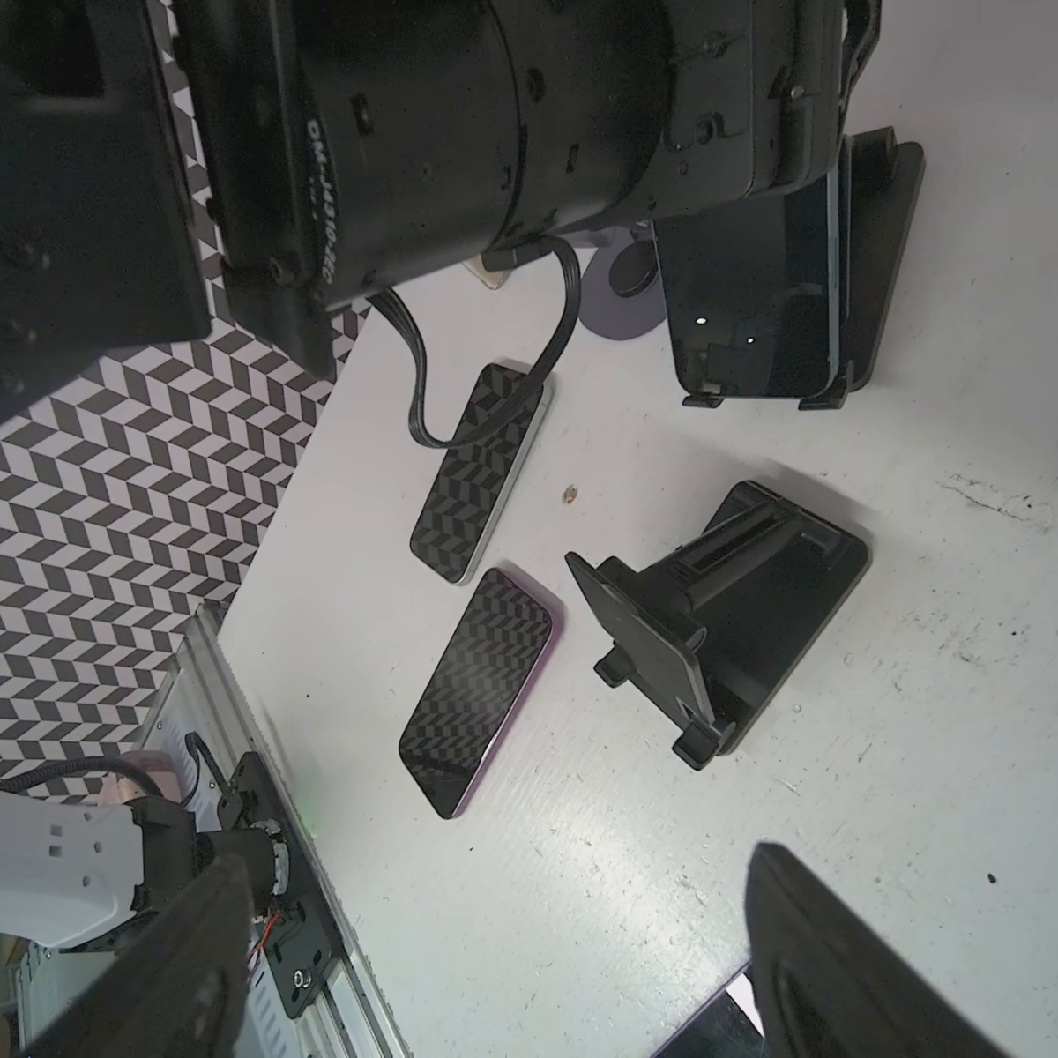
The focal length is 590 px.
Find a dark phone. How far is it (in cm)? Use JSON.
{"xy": [490, 659], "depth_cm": 37.9}
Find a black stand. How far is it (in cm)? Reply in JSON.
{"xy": [743, 622], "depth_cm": 28.4}
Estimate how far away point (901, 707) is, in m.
0.244
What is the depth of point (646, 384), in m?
0.353
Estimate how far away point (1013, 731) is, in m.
0.221
